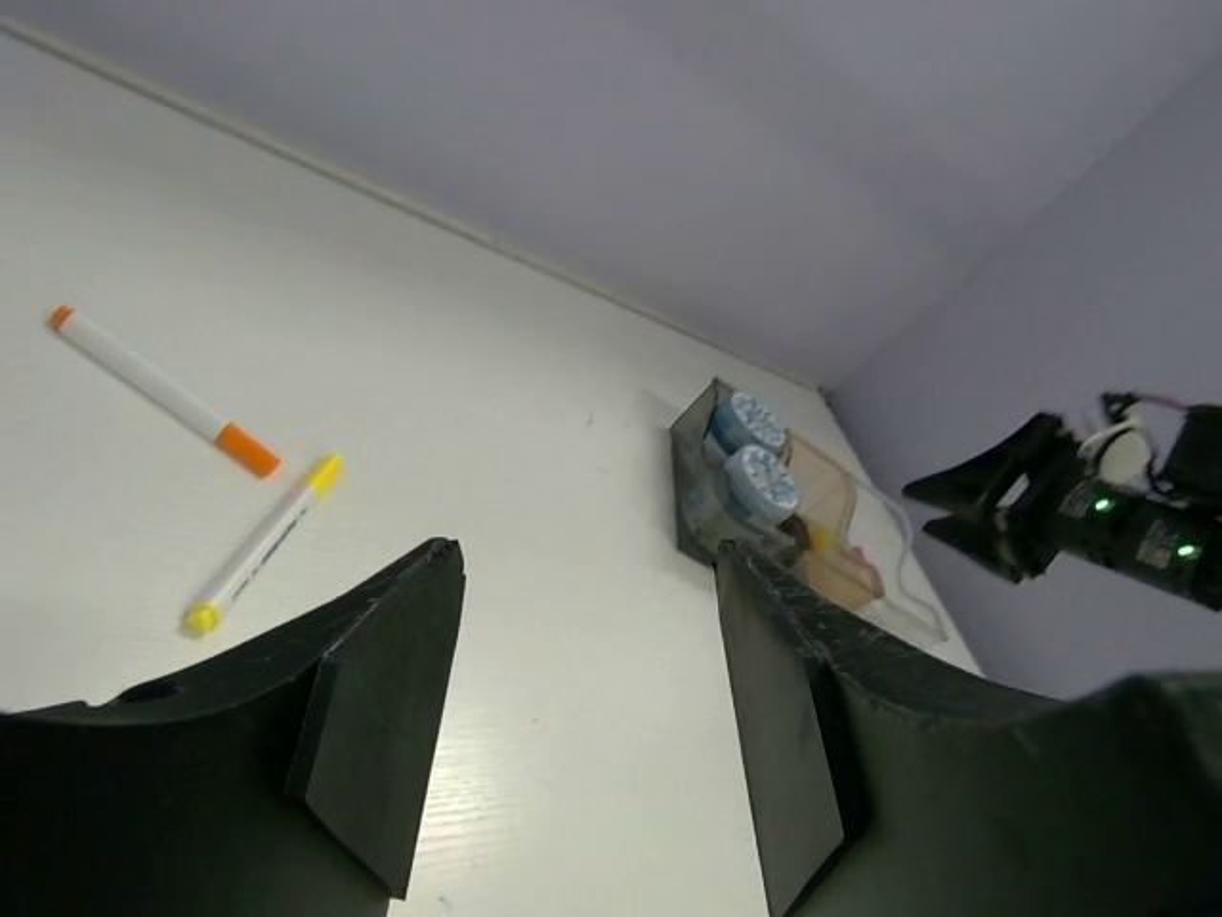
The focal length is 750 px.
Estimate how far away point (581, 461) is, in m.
0.555
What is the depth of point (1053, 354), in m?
0.831
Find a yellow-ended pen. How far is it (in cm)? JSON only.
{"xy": [222, 591], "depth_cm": 31.6}
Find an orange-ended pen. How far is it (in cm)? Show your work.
Pixel: (69, 323)
Endpoints: (54, 312), (274, 470)
Apparent size = √((274 - 54)² + (470 - 312)²) = 271 px
Physical size ≈ 12.2 cm
Depth = focal length · physical size / apparent size = 750 · 12.2 / 271 = 33.8 cm
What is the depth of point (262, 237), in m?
0.485
